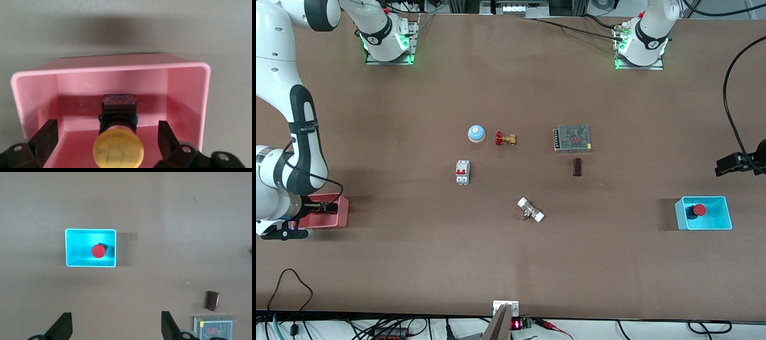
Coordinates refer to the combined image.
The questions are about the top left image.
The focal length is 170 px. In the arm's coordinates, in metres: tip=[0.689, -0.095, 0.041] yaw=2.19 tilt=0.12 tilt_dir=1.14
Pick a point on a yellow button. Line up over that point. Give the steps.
Yellow button: at (118, 143)
Spot straight below the gripper: (109, 124)
Gap right in the image: about 0.007 m
Gap up in the image: about 0.010 m (as if seen from straight overhead; perspective puts the point's pixel below the landing spot)
Image right, in the arm's axes = (cos(yaw), sin(yaw)) = (cos(2.19), sin(2.19)) = (-0.580, 0.814)
Image up, in the arm's axes = (-sin(yaw), cos(yaw)) = (-0.814, -0.580)
Move = gap right * image right + gap up * image up = 0.007 * (-0.580, 0.814) + 0.010 * (-0.814, -0.580) = (-0.012, 0.000) m
Target = tip + move = (0.689, -0.095) + (-0.012, 0.000) = (0.677, -0.095) m
Distance to move = sqrt((-0.012)^2 + 0.000^2) = 0.012 m
Lined up already (within 0.02 m)? 0.012 < 0.02, so yes
